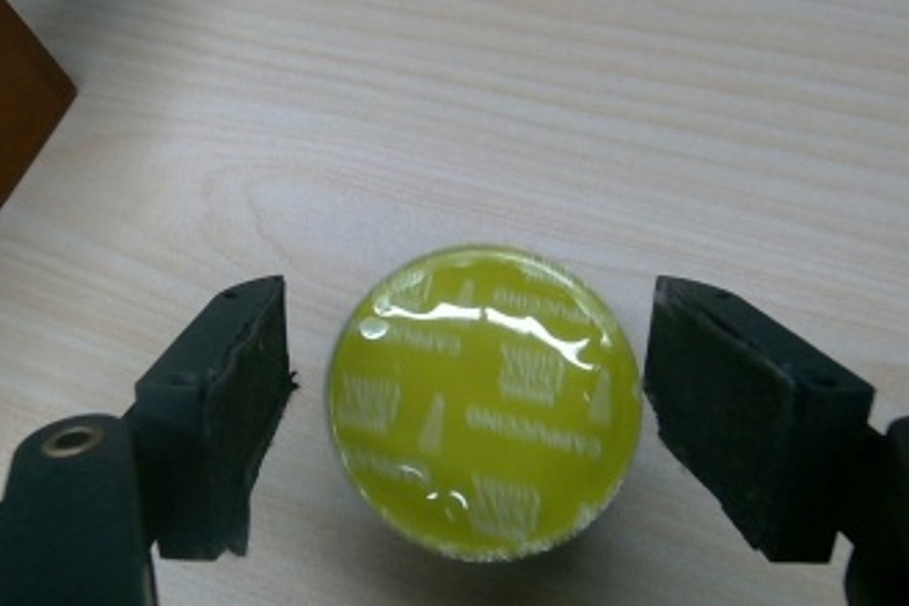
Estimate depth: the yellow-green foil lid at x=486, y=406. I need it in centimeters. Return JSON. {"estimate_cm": 9.7}
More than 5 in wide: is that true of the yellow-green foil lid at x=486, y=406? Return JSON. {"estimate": false}
